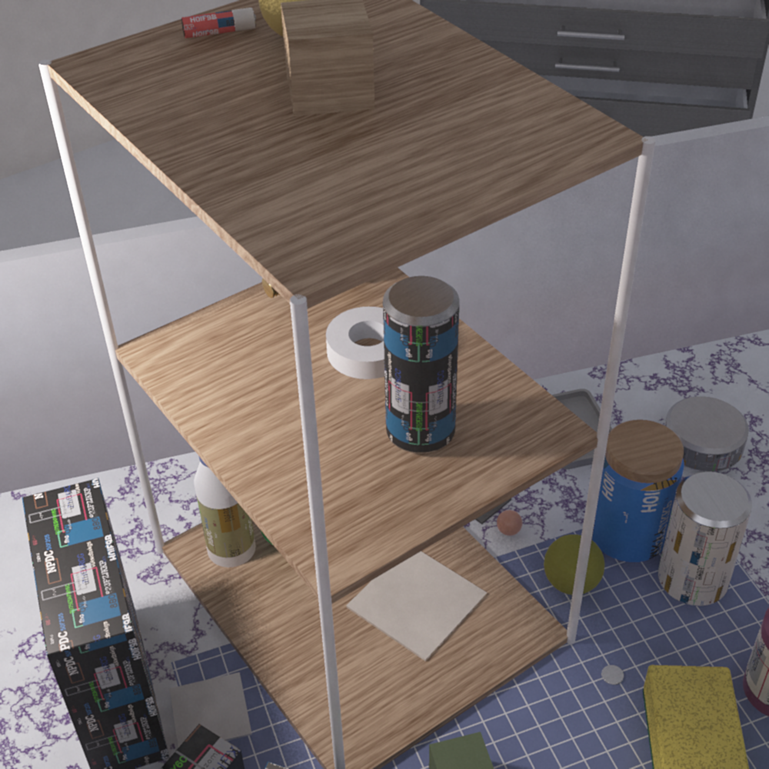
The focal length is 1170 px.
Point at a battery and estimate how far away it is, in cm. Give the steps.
Location: (218, 22)
Edge pixels: (182, 28), (255, 17)
Size in pixels = sqrt((255 - 182)^2 + (28 - 17)^2) = 74 px
True size: about 5.1 cm
Depth = focal length * true size / size in pixels = 1170 * 5.1 / 74 = 80.6 cm
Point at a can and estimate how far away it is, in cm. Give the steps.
Location: (704, 537)
Edge pixels: (667, 529), (739, 547)
Size in pixels = sqrt((739 - 667)^2 + (547 - 529)^2) = 74 px
True size: about 6.4 cm
Depth = focal length * true size / size in pixels = 1170 * 6.4 / 74 = 101.2 cm
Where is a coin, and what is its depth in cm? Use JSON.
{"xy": [612, 674], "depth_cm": 104.8}
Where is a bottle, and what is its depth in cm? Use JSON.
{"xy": [223, 521], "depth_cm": 108.7}
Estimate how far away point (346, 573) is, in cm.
80.3
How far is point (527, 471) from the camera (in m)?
0.87
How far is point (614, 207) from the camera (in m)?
1.38
